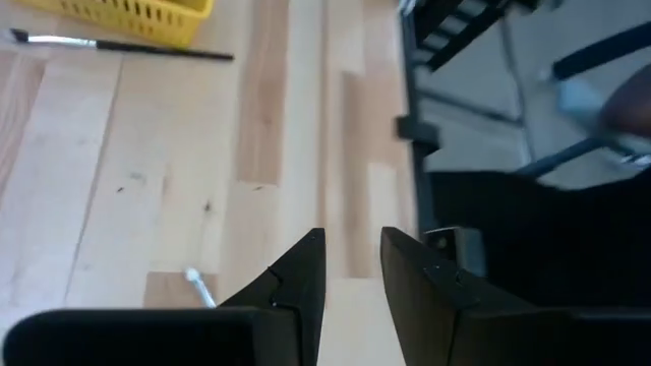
left/right + up/down from the gripper's centerline to the silver ferrule near (46,40)
Answer in a sentence.

Move 21.9 centimeters left and 7.5 centimeters up.

The thin dark-handled brush, relative to the gripper: left side or right side? Tell me briefly.

The thin dark-handled brush? left.

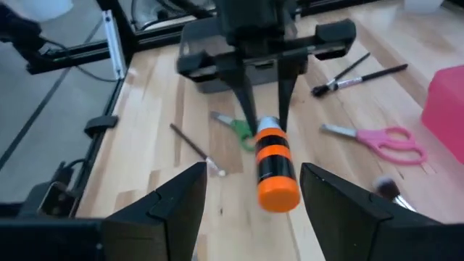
The pink scissors near (375,138), relative to the gripper: left side or right side? Tell me briefly.

The pink scissors near (375,138)? right.

